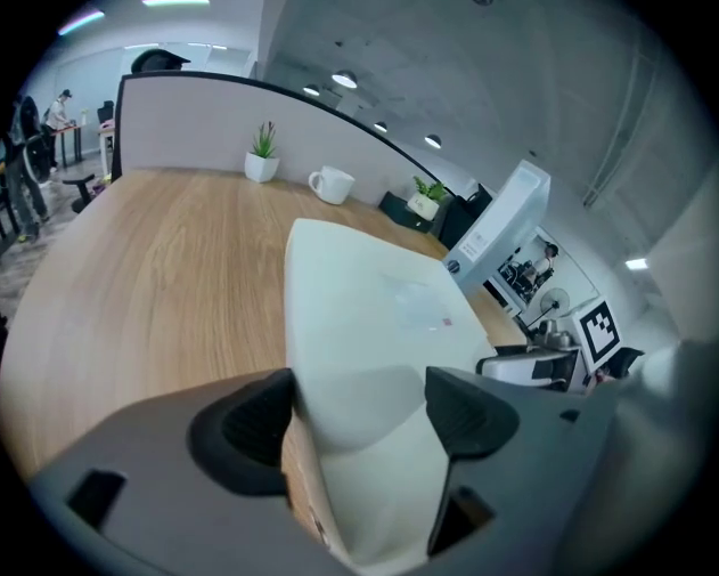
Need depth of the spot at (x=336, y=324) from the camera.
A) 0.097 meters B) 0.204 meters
A) 0.097 meters
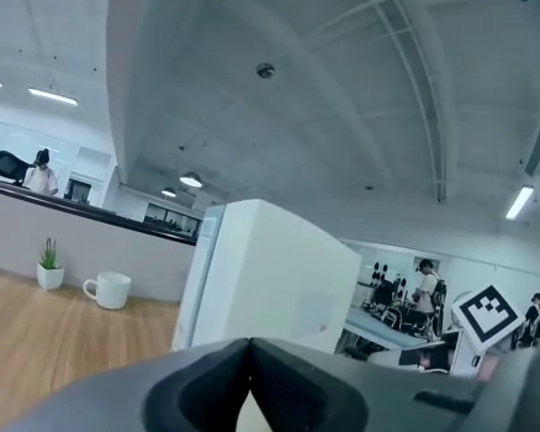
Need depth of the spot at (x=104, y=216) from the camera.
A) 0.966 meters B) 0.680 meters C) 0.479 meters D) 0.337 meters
C) 0.479 meters
